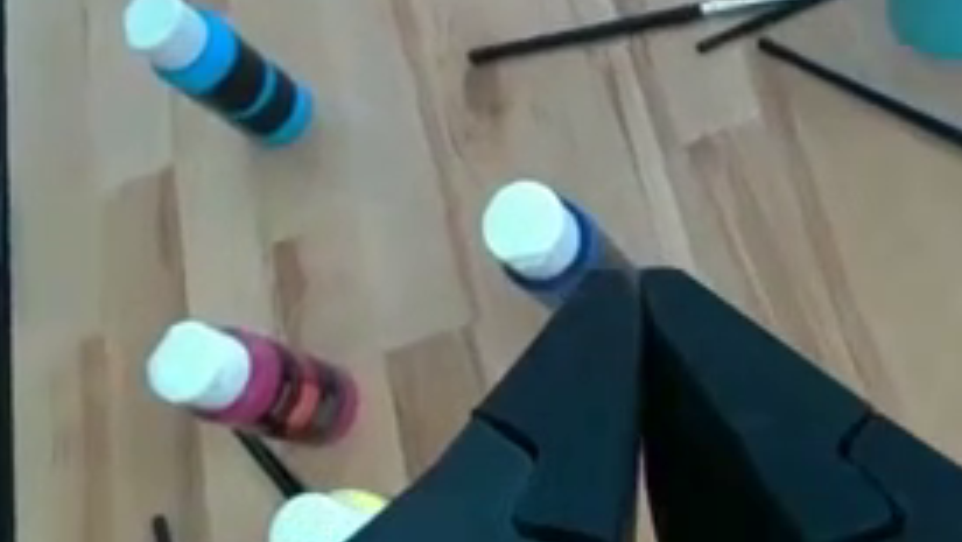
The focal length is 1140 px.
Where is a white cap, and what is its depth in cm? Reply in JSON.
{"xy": [533, 236], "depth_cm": 35.9}
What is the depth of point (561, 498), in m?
0.062
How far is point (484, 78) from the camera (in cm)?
50.1
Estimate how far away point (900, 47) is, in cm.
44.7
